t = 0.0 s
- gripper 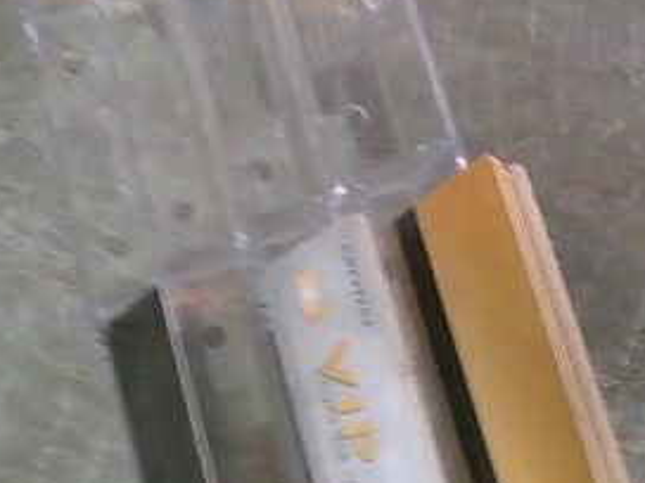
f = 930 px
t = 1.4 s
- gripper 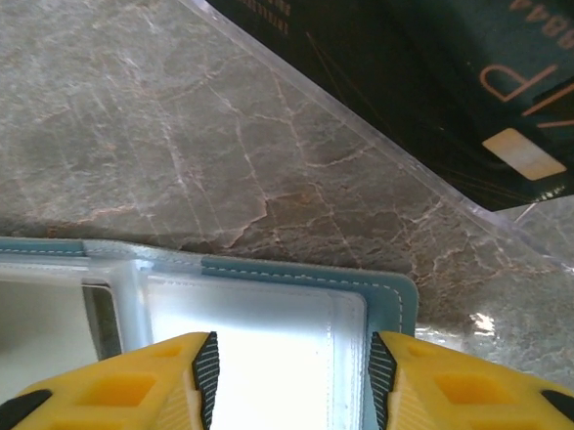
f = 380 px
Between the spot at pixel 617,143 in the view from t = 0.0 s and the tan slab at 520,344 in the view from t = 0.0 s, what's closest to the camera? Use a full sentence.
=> That would be the tan slab at 520,344 in the view from t = 0.0 s.
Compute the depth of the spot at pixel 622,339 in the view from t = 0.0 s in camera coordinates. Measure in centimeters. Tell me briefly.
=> Depth: 28.1 cm.
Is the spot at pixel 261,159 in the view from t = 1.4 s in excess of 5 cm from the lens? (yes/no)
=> yes
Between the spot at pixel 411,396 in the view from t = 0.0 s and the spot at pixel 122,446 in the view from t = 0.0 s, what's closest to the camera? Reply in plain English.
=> Closer: the spot at pixel 411,396 in the view from t = 0.0 s
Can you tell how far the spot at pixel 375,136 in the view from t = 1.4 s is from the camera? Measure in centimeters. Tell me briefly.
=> That's 9.2 cm.
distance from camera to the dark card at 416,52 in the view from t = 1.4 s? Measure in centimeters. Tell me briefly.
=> It's roughly 5.7 cm from the lens.
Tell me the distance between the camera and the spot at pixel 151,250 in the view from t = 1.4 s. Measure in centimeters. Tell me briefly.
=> I'd say 11.5 cm.
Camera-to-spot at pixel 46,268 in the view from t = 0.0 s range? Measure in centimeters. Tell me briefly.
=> I'd say 28.6 cm.
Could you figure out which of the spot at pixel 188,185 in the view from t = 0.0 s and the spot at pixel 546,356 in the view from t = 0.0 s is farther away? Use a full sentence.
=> That's the spot at pixel 188,185 in the view from t = 0.0 s.
